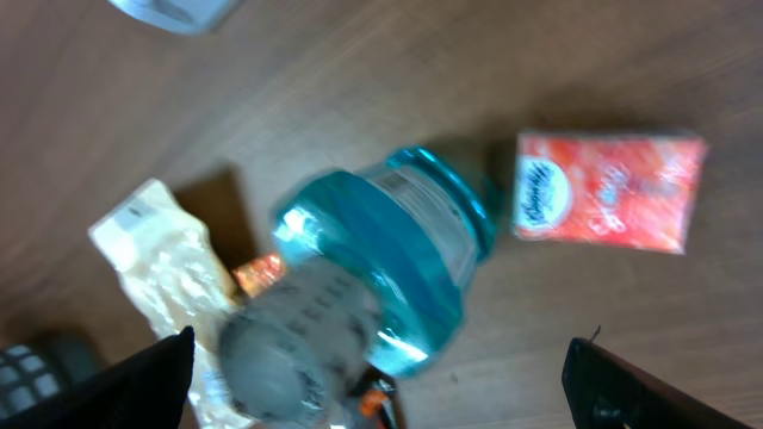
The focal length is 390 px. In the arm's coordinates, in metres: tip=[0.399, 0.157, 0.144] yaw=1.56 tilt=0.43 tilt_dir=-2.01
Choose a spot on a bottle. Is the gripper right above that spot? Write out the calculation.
Bottle: at (394, 221)
Going straight down, the gripper lands at: (376, 355)
Gap right in the image ~ -0.010 m, ignoring height (the point only appears right of the landing spot because of the viewpoint)
Gap up in the image ~ 0.023 m
Image right, in the arm's axes = (cos(yaw), sin(yaw)) = (cos(1.56), sin(1.56)) = (0.011, 1.000)
Image up, in the arm's axes = (-sin(yaw), cos(yaw)) = (-1.000, 0.011)
Move = gap right * image right + gap up * image up = -0.010 * (0.011, 1.000) + 0.023 * (-1.000, 0.011) = (-0.023, -0.010) m
New position = tip + move = (0.399, 0.157) + (-0.023, -0.010) = (0.376, 0.147) m
Length of the move = sqrt((-0.023)**2 + (-0.010)**2) = 0.025 m
Lined up (within 0.02 m)? 0.025 >= 0.02, so no
